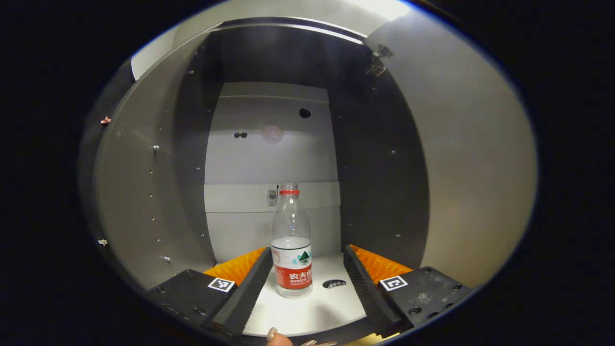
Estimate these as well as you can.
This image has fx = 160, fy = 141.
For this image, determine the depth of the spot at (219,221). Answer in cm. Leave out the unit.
32.3
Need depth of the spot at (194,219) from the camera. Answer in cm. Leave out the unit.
24.2
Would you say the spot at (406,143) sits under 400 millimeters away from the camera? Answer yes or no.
yes
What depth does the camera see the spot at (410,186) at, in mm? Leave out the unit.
192
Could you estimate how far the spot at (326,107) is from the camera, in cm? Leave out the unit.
44.9
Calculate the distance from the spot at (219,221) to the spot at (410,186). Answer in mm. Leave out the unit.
410
